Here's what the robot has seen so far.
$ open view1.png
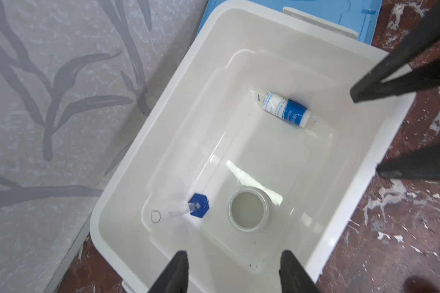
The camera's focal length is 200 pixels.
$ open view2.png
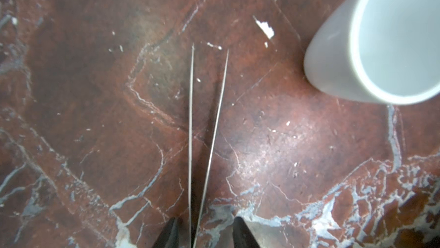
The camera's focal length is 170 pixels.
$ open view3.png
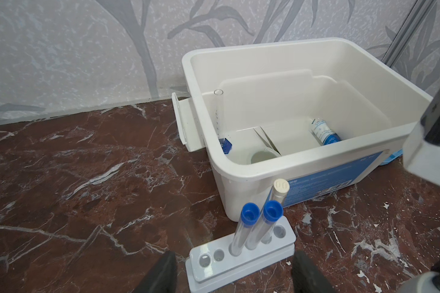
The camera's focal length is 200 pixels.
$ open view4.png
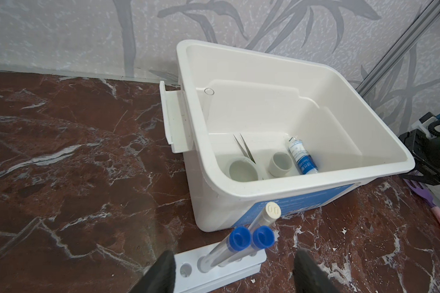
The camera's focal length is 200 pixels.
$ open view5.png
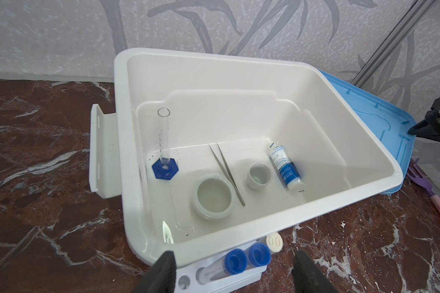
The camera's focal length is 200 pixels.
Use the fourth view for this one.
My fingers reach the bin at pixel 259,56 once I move 4.6 centimetres to the right, 6.0 centimetres up and 30.7 centimetres forward.
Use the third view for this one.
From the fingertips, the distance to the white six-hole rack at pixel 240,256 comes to 18.4 centimetres.
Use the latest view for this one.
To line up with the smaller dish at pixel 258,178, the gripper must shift right.
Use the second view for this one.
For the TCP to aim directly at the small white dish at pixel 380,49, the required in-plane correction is 7.9 centimetres to the right and 8.5 centimetres up.
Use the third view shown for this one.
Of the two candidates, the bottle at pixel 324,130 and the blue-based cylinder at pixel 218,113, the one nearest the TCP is the blue-based cylinder.
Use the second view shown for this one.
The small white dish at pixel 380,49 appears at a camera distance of 7.4 centimetres.
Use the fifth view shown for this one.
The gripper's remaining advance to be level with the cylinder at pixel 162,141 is 25.2 centimetres.
